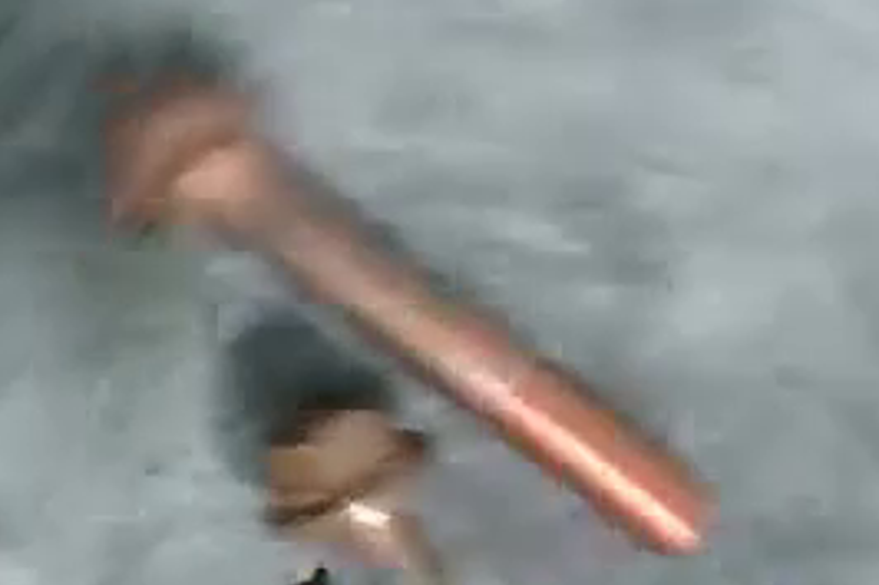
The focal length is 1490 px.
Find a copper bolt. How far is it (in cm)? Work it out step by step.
Location: (193, 163)
Edges: (113, 118), (698, 479)
Apparent size = √((698 - 113)² + (479 - 118)²) = 687 px
Real size ≈ 7.7 cm
Distance = focal length · real size / apparent size = 1490 · 7.7 / 687 = 16.7 cm
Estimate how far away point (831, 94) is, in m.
0.169
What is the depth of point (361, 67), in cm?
16.7
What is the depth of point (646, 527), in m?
0.168
